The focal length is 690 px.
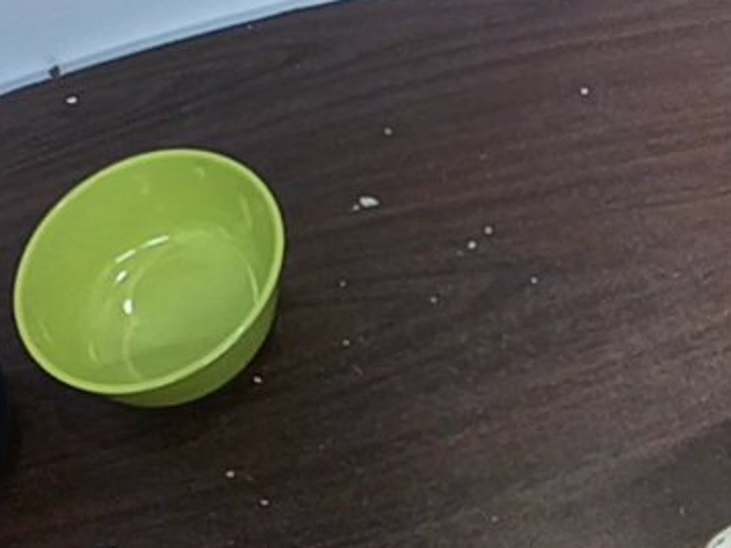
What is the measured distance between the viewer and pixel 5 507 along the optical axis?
25.9 centimetres

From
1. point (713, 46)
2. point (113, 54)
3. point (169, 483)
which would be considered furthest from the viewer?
point (113, 54)

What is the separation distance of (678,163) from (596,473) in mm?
169

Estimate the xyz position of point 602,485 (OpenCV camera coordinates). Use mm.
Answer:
(88, 80, 241)

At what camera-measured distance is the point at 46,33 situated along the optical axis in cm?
43.1

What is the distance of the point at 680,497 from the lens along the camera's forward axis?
0.233 meters

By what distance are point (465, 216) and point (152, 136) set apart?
183 mm

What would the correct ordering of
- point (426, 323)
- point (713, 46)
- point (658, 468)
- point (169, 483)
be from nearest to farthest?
point (658, 468), point (169, 483), point (426, 323), point (713, 46)

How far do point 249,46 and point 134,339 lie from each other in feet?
0.693

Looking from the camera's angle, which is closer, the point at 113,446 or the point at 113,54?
the point at 113,446

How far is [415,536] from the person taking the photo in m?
0.239

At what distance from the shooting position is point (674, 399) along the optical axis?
0.255 metres

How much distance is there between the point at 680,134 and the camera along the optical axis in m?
0.333

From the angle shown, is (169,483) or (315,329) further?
(315,329)

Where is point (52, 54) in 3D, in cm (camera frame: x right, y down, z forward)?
(-22.6, -15.3, 44.4)

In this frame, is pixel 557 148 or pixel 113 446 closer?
pixel 113 446

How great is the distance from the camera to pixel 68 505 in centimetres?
25.8

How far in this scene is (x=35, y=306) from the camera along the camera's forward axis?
0.260m

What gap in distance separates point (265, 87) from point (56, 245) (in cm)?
16.3

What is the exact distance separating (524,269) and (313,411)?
11.0 centimetres

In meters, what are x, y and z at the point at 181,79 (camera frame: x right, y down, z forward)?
(-0.113, -0.118, 0.401)

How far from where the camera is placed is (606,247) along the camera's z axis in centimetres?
29.9

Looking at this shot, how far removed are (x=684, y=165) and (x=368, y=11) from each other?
22.0 cm
